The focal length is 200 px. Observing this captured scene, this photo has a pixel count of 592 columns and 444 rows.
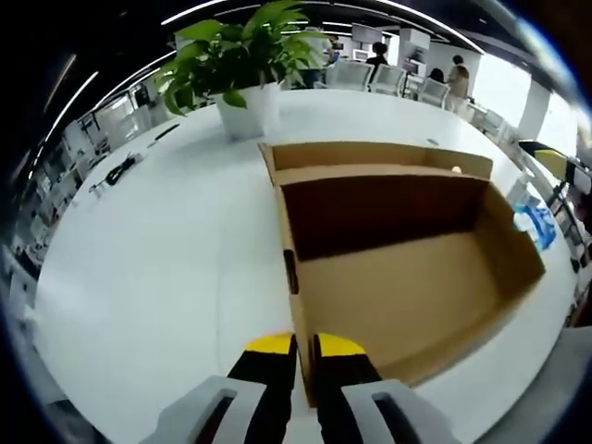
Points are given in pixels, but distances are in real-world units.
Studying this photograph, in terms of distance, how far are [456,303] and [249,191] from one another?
32.2 cm

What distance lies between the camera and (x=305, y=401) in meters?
0.13

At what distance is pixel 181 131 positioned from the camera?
1.656 feet

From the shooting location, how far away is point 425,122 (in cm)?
52.1

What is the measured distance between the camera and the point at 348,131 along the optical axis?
410 millimetres

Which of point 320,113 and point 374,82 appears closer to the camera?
point 320,113

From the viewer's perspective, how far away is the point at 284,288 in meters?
0.20

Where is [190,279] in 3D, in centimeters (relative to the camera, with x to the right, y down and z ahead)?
(-14.0, 4.7, 20.4)

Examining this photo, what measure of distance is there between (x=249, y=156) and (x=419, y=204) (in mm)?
314

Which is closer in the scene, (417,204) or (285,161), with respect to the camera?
(417,204)

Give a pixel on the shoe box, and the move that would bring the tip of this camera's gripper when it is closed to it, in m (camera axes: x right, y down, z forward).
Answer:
(407, 268), offset (0.113, -0.020, 0.067)

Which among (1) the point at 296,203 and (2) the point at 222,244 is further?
(2) the point at 222,244

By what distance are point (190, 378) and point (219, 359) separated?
0.05 metres

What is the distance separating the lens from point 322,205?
16.8cm

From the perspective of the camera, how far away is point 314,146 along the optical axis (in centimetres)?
27.6

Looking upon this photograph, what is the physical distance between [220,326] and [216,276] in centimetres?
5.9

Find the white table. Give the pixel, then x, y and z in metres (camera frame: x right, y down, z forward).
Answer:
[156, 240], at (-0.230, 0.000, 0.238)

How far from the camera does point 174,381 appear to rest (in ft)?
0.43

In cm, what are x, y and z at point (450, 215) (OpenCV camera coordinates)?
(19.7, -3.5, 21.1)
